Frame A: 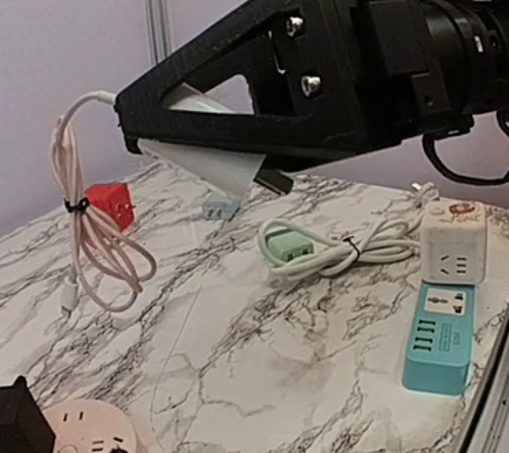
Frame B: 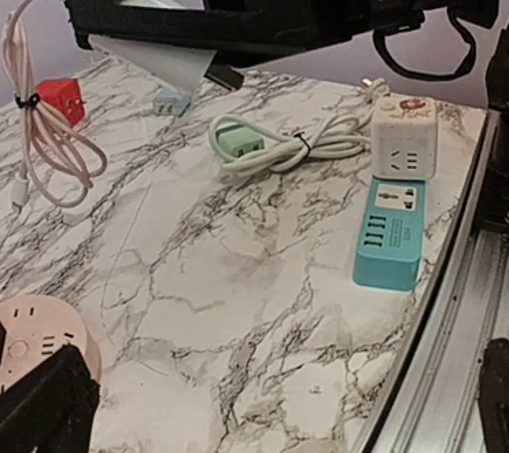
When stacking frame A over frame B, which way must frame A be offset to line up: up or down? Up
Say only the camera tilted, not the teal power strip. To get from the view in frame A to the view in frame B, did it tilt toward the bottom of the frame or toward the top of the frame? Toward the bottom of the frame
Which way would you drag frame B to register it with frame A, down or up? Down
